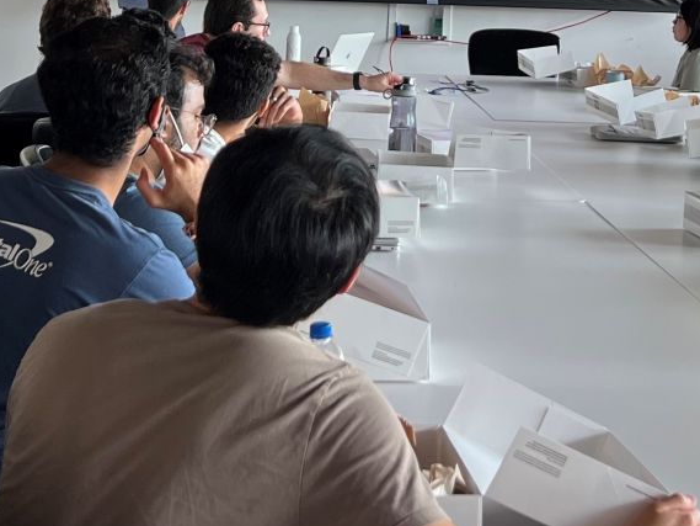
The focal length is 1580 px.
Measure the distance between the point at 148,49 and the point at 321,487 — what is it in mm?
1257

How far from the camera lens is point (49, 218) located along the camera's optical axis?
2277 millimetres

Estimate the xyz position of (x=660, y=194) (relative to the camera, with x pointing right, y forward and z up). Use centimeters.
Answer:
(83, 421, 19)

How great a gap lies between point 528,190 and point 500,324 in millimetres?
1596

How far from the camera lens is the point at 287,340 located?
1.56 m

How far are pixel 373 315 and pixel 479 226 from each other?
1370 millimetres

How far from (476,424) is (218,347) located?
0.44 meters

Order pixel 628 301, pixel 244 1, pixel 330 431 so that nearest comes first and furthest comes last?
pixel 330 431 → pixel 628 301 → pixel 244 1

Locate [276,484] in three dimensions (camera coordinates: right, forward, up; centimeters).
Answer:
(-7, 148, -20)

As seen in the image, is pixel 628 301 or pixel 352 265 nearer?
pixel 352 265

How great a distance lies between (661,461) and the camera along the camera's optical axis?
6.43 feet

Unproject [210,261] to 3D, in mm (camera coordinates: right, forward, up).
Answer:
(-141, 1622, 2)

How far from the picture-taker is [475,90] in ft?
23.9

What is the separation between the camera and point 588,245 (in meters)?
3.44

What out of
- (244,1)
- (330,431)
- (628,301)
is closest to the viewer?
(330,431)

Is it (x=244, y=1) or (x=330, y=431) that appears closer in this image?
(x=330, y=431)

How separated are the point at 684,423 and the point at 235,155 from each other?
777 mm

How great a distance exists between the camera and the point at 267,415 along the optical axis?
4.89 feet

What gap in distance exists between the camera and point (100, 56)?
2482 mm

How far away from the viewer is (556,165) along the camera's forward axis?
4.75m

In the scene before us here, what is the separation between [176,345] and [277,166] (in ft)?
0.73

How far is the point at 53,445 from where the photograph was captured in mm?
1593
